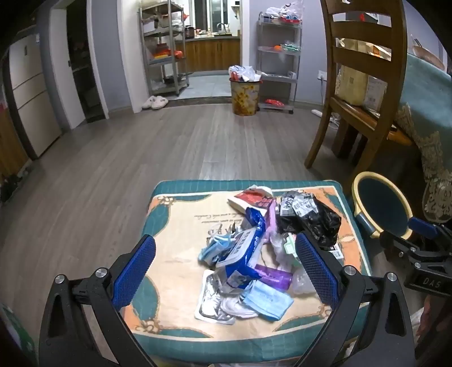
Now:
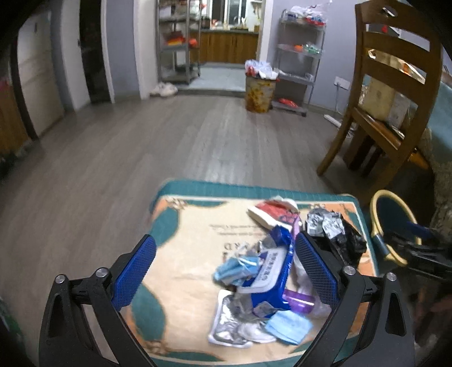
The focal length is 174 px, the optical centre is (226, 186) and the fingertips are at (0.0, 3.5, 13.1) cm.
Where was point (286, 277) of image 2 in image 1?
[255, 249]
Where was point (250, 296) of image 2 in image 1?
[225, 269]
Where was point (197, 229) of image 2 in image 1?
[184, 220]
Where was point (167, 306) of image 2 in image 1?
[159, 287]
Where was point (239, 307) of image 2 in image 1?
[218, 281]
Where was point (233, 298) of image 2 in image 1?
[213, 275]
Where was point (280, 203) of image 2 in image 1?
[256, 191]
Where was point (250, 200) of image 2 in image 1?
[230, 192]
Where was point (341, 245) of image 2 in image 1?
[313, 222]
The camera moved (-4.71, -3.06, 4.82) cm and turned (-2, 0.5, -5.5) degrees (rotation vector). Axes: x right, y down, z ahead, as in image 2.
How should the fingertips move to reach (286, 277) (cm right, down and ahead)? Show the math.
Same point in image 1: (255, 249)
Lens distortion: too large to triangulate
Depth by eye ≈ 18.3 cm
Right of the camera ≈ 7.4 cm
Down from the camera ≈ 11.2 cm
From the fingertips = (right, down, depth) − fingertips = (7.4, 11.2, 18.3) − (0.0, 3.5, 13.1) = (7.4, 7.7, 5.2) cm
Between the fingers? no
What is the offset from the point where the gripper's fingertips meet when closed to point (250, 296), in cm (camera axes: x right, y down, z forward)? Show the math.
Same point in image 1: (225, 269)
Lens distortion: too large to triangulate
Depth by eye ≈ 19.1 cm
Right of the camera ≈ 3.1 cm
Down from the camera ≈ 14.3 cm
From the fingertips = (right, down, depth) − fingertips = (3.1, 14.3, 19.1) − (0.0, 3.5, 13.1) = (3.1, 10.8, 6.0) cm
Between the fingers? no
